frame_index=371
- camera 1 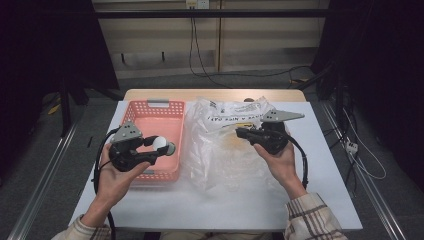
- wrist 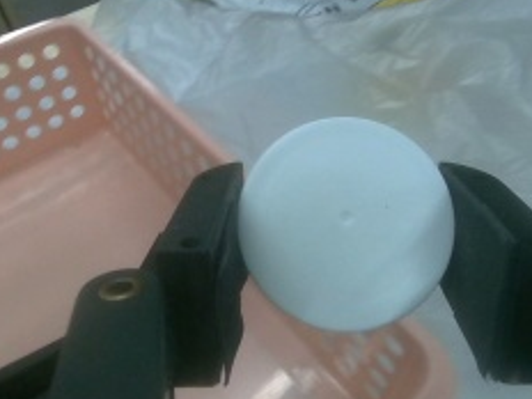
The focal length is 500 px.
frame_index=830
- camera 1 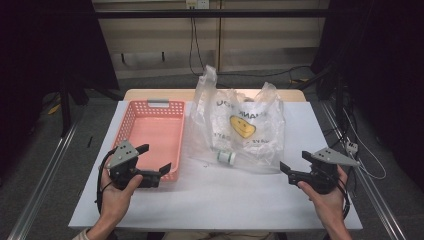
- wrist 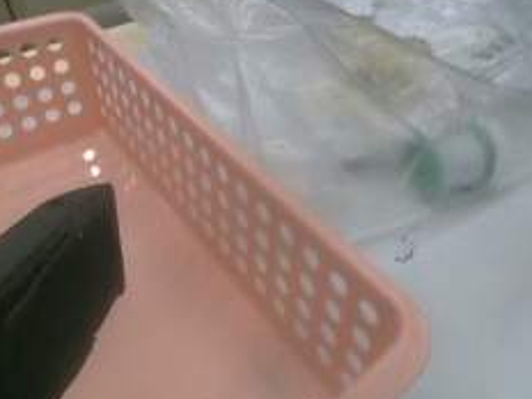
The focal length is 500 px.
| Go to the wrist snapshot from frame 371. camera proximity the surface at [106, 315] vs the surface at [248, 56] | The surface at [106, 315] |
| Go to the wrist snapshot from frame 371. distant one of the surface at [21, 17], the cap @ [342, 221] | The surface at [21, 17] |
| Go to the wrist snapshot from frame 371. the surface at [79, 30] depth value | 29.7 cm |
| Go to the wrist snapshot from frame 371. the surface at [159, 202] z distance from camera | 31.4 cm |
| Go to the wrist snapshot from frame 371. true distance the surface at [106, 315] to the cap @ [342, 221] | 3.7 cm |
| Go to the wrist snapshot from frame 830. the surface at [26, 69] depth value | 31.3 cm |
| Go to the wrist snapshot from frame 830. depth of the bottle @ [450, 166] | 30.5 cm |
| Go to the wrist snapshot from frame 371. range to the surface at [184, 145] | 25.0 cm |
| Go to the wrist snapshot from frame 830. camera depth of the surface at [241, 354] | 23.7 cm |
